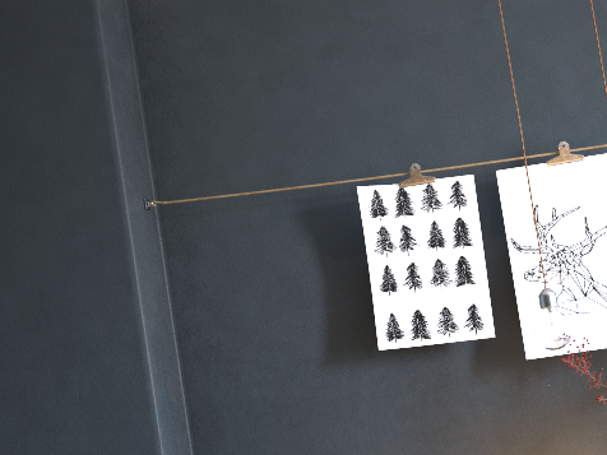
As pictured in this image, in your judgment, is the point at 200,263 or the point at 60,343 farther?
the point at 200,263

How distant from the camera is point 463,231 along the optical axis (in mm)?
3782

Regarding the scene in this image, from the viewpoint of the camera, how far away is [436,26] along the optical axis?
157 inches

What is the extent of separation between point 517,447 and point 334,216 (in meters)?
1.02

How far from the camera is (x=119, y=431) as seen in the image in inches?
146

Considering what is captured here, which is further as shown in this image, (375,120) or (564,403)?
(375,120)

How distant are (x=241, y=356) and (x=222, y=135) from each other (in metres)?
0.78

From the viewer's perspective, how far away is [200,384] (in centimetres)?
398

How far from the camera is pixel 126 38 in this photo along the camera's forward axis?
415 cm

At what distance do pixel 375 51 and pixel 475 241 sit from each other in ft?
2.53

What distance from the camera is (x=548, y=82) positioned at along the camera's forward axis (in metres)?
3.89

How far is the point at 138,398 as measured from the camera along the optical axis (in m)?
3.70

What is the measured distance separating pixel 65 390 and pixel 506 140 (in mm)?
1693

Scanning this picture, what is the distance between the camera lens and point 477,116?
3924 millimetres

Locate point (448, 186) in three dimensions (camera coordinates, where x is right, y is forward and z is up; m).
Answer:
(0.49, 3.81, 0.14)

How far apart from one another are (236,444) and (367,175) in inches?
40.9

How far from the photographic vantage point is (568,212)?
3727mm

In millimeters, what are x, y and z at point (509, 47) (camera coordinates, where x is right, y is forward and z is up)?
(713, 3935, 622)

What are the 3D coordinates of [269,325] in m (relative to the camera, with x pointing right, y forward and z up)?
(-0.12, 3.96, -0.34)

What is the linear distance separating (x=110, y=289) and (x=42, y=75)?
0.74 meters

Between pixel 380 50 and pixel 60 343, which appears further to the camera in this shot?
pixel 380 50
